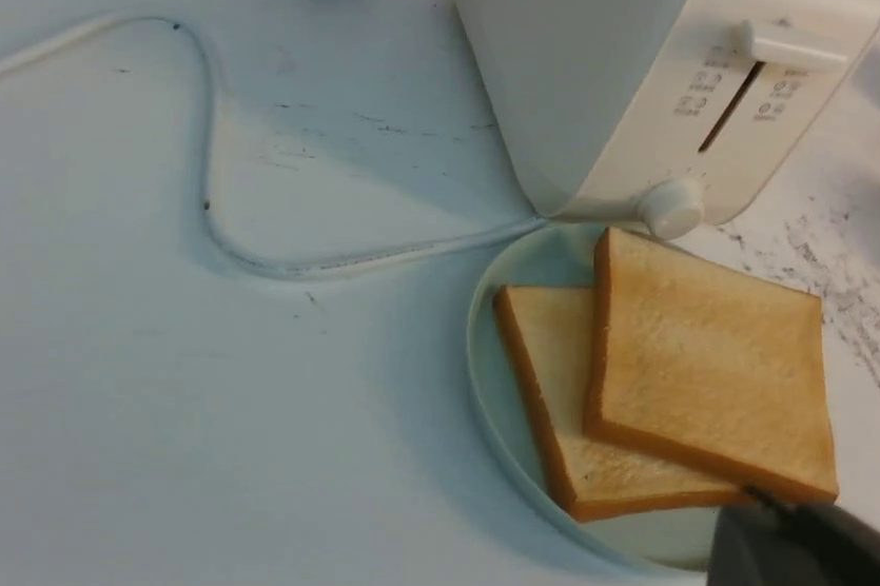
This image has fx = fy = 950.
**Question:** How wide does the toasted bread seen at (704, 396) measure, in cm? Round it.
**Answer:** 12 cm.

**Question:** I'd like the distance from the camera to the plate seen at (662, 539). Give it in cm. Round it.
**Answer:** 41 cm.

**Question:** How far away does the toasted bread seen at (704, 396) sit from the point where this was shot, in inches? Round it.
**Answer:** 17 in.

